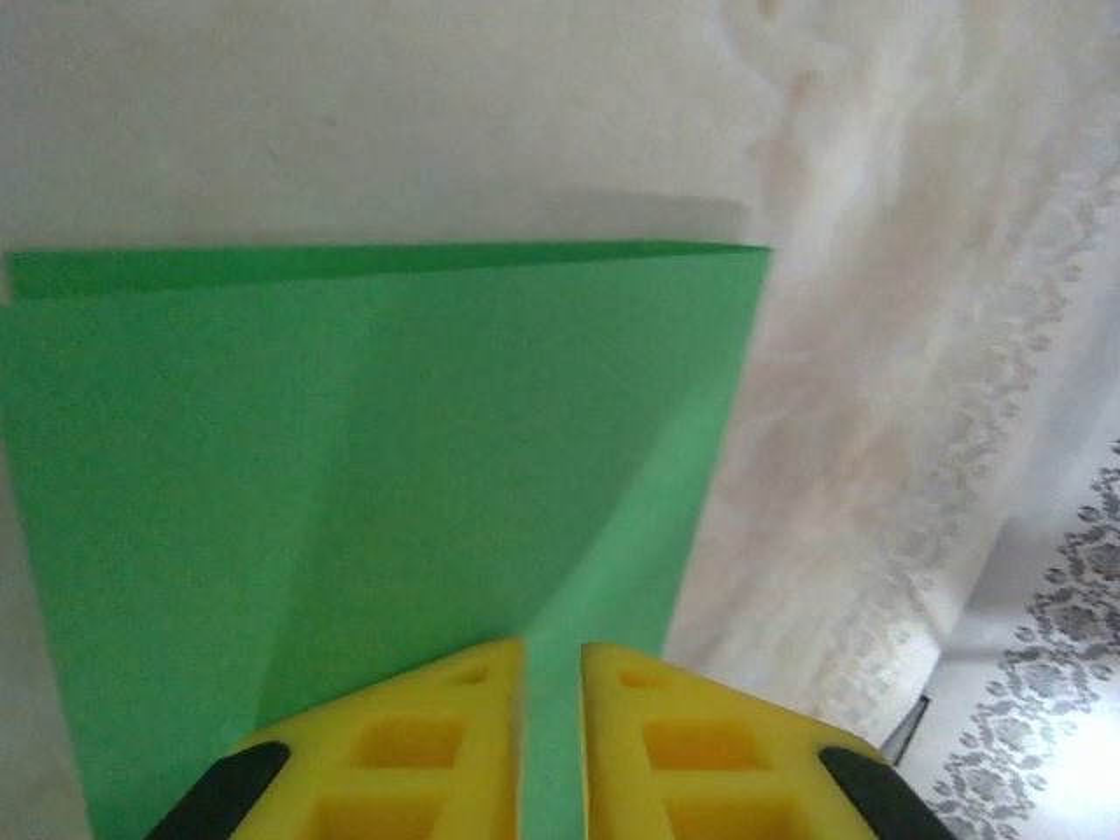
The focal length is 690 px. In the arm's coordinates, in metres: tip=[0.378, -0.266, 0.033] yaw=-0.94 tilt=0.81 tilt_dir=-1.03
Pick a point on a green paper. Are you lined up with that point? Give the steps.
Green paper: pixel (324, 480)
Where the gripper would land if lowered vertically: (514, 645)
Error right in the image ≈ -0.022 m
Error up in the image ≈ 0.039 m
Image right, in the arm's axes = (cos(yaw), sin(yaw)) = (cos(-0.94), sin(-0.94)) = (0.590, -0.808)
Image up, in the arm's axes = (-sin(yaw), cos(yaw)) = (0.808, 0.590)
Move = error right · image right + error up · image up = -0.022 · (0.590, -0.808) + 0.039 · (0.808, 0.590) = (0.019, 0.041) m
New position = tip + move = (0.378, -0.266) + (0.019, 0.041) = (0.397, -0.225) m
Distance to move = √(0.019² + 0.041²) = 0.045 m
Lined up (within 0.02 m)? 0.045 ≥ 0.02, so no
